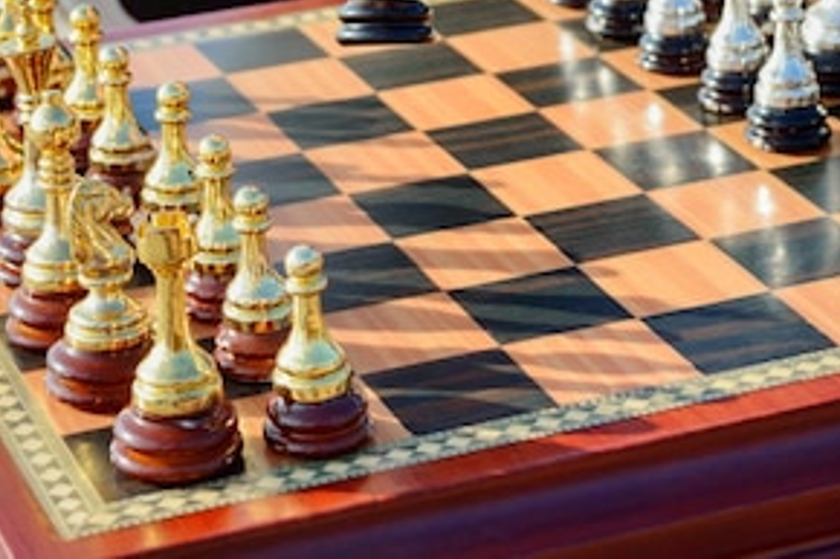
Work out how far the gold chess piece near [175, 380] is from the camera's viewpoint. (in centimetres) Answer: Looks like 79.1 cm.
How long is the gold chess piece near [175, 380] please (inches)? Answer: My estimate is 2.1 in.
